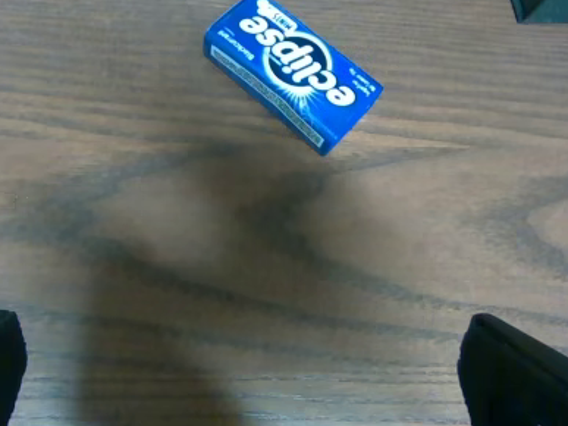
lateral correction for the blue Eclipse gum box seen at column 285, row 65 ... Right
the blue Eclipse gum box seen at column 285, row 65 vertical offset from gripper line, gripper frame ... Up by 0.8 in
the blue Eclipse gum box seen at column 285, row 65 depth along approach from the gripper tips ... 5.4 in
